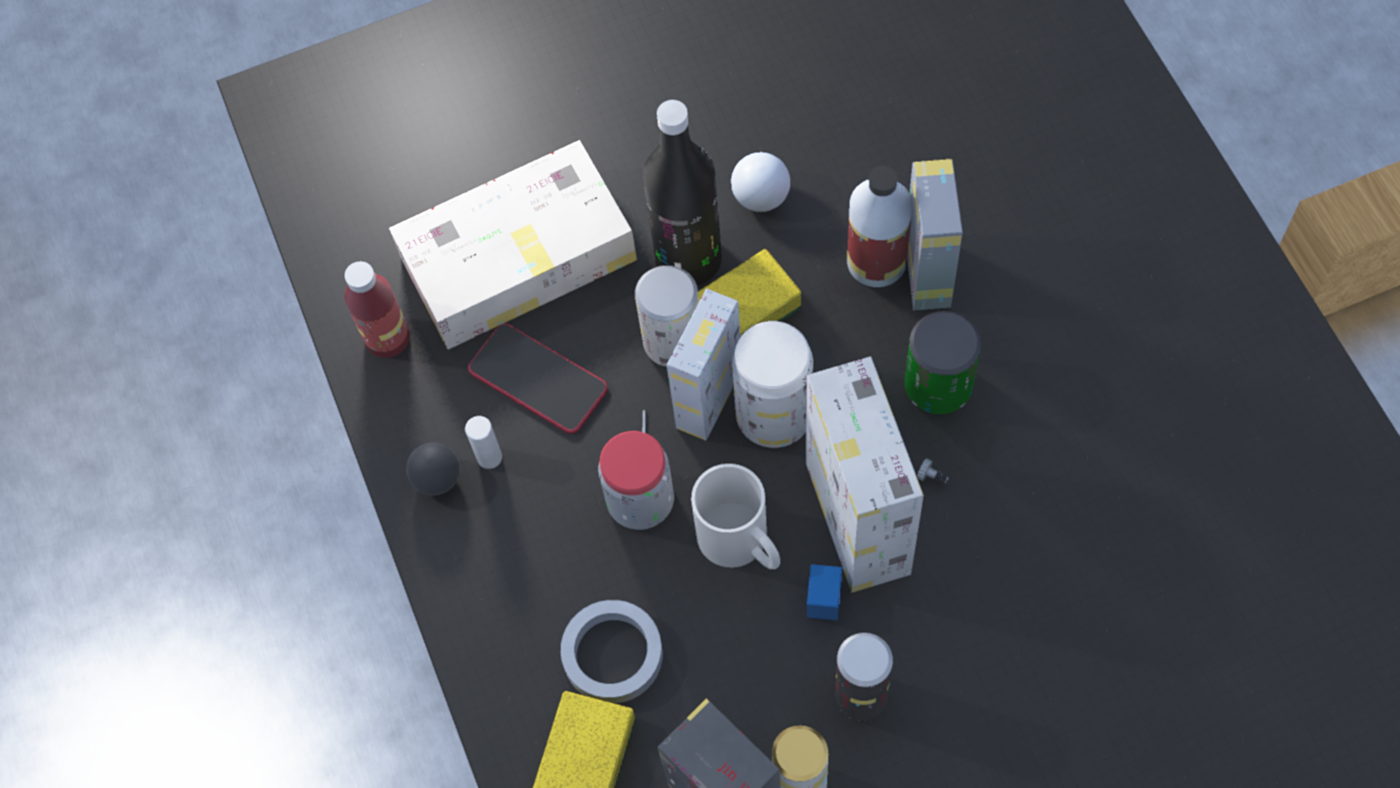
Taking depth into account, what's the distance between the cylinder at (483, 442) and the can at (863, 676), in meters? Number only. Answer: 0.48
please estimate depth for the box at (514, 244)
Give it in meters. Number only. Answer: 2.10
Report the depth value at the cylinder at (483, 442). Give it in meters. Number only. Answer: 2.00
